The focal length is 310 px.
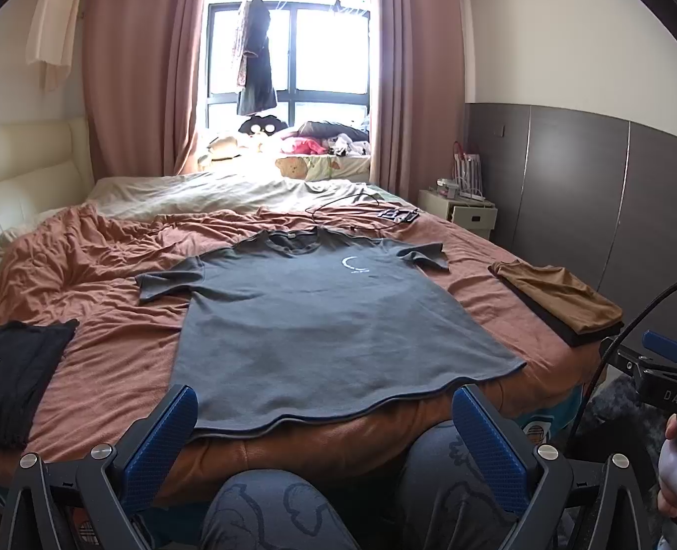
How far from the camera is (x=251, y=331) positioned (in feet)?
1.609

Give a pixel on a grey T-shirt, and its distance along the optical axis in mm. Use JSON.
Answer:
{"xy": [320, 329], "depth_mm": 500}

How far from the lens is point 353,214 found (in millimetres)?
1139

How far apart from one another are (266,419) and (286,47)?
10.198 ft

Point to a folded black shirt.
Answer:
(8, 374)

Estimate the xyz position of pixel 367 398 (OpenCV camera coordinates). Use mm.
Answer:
(37, 154, 359)

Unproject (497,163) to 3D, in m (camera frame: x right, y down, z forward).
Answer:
(1.126, -0.806, 1.857)

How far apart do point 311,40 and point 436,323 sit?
3.012 metres

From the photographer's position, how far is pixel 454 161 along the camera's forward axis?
2114 millimetres

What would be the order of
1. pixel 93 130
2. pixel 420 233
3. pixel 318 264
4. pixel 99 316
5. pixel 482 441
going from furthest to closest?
pixel 93 130, pixel 420 233, pixel 318 264, pixel 99 316, pixel 482 441

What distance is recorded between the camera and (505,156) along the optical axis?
5.794 feet

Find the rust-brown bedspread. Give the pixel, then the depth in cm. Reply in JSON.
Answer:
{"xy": [112, 299], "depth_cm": 62.5}

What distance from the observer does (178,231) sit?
104.9 cm

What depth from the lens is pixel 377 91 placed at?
175.6 centimetres

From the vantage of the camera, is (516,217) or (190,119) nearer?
(190,119)

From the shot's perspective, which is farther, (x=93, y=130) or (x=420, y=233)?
(x=93, y=130)

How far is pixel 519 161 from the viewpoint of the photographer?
1652mm

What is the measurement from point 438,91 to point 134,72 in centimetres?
205.3

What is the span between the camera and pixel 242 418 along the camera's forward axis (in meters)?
0.321

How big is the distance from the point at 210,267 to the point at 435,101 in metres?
1.965
